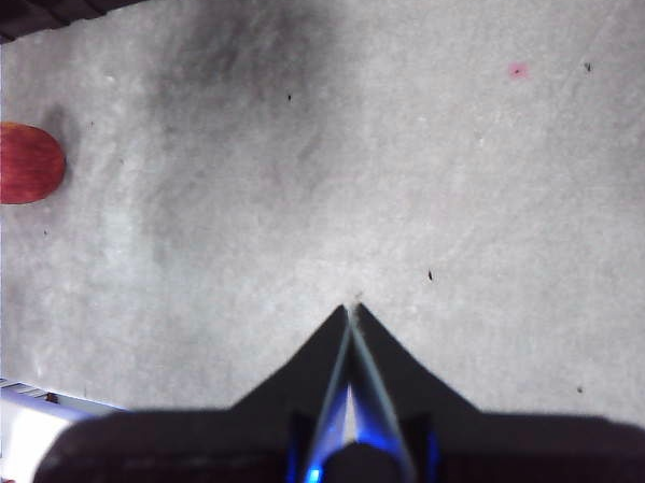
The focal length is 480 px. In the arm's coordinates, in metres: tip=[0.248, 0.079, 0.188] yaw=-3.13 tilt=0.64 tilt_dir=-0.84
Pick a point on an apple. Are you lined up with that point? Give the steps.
Apple: pixel (29, 164)
Where the gripper would land if lowered straight down: (480, 293)
Offset right in the picture ≈ -0.377 m
Offset up in the picture ≈ 0.101 m
Picture right, in the arm's axes = (cos(yaw), sin(yaw)) = (cos(-3.13), sin(-3.13)) = (-1.000, -0.012)
Picture up, in the arm's axes = (-sin(yaw), cos(yaw)) = (0.012, -1.000)
Move = offset right × picture right + offset up × picture up = -0.377 × (-1.000, -0.012) + 0.101 × (0.012, -1.000) = (0.378, -0.096) m
Goal = tip + move = (0.248, 0.079) + (0.378, -0.096) = (0.626, -0.017) m
Length of the move = √(0.378² + (-0.096)²) = 0.390 m
Lined up (within 0.02 m)? 0.390 ≥ 0.02, so no
